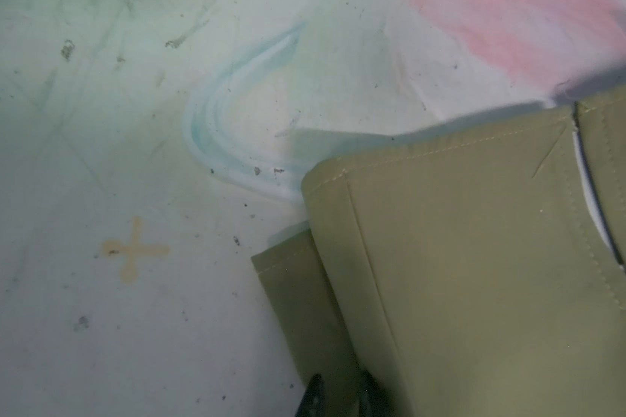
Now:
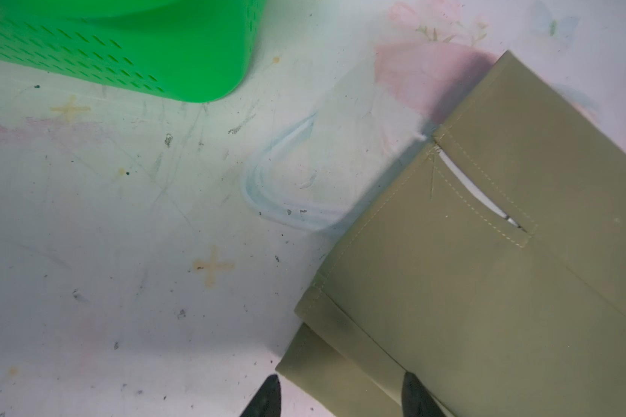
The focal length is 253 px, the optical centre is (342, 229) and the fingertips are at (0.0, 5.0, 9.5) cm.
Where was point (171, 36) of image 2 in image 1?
out of view
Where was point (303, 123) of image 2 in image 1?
[281, 39]
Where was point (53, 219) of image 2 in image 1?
out of view
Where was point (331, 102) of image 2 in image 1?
[325, 11]
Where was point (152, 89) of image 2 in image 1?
out of view
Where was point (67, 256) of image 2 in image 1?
out of view
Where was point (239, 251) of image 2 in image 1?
[178, 228]
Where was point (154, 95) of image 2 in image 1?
out of view
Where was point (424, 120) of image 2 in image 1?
[459, 48]
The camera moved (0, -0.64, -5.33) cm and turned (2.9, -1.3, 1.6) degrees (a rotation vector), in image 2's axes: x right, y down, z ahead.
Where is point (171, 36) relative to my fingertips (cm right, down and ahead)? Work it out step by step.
In image 1: out of view, so can't triangulate
Estimated depth ≈ 11.3 cm
Right of the camera ≈ -7.6 cm
Down from the camera ≈ -8.1 cm
From the fingertips = (right, down, depth) - fingertips = (-7.6, -8.1, 11.3) - (0.0, 5.0, 9.5) = (-7.6, -13.1, 1.8) cm
Is that point where the fingertips would close? no
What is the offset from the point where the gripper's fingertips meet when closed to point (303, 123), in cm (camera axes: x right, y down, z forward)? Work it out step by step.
In image 1: (281, 39)
Lens distortion: small
Corrected for the turn = (281, 39) rotated by (-2.9, 1.3, -1.6) degrees = (284, 61)
Shift in y = 61 - 123 = -62 px
Pixels from centre = 61 - 229 = -168 px
Depth = (focal length × move down - pixels from centre × move ahead) / shift = (253 × (-0.64) - (-168) × (-5.33)) / (-62) = (-161.92 - 895.44) / (-62) = -1057.36 / (-62) = 17.1 cm
Right of the camera ≈ -2.7 cm
Down from the camera ≈ -6.7 cm
From the fingertips = (right, down, depth) - fingertips = (-2.7, -6.7, 17.1) - (0.0, 5.0, 9.5) = (-2.7, -11.7, 7.6) cm
Is that point where the fingertips would close? no
